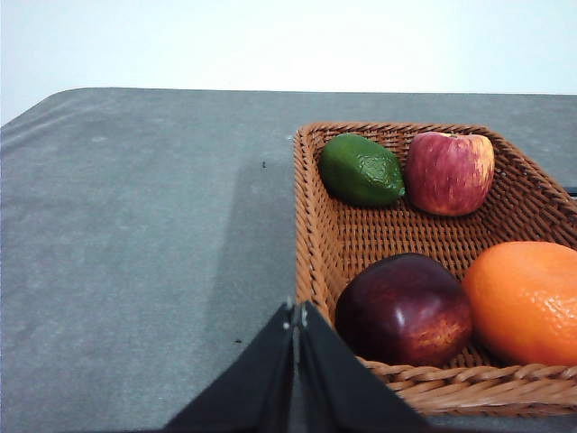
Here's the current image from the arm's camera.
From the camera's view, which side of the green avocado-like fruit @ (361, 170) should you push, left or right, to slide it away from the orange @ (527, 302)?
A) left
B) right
B
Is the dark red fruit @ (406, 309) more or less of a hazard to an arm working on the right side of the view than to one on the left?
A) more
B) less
A
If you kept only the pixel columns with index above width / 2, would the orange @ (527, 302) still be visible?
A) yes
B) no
A
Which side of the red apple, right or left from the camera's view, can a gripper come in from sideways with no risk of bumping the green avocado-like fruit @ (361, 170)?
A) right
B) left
A
